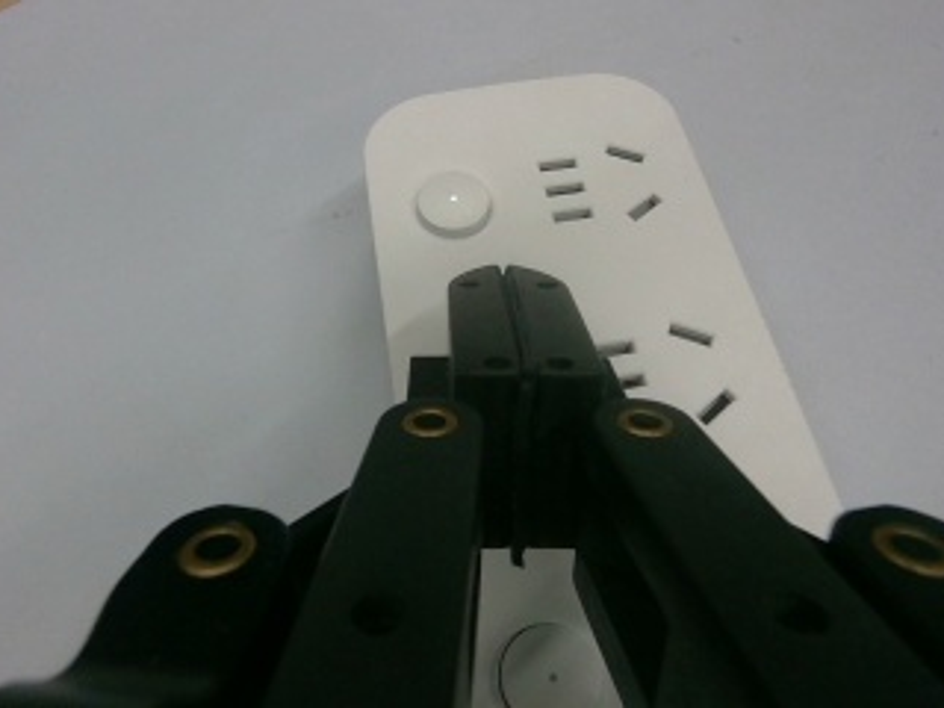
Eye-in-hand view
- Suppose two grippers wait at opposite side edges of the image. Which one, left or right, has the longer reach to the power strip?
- left
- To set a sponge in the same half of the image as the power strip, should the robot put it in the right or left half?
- right
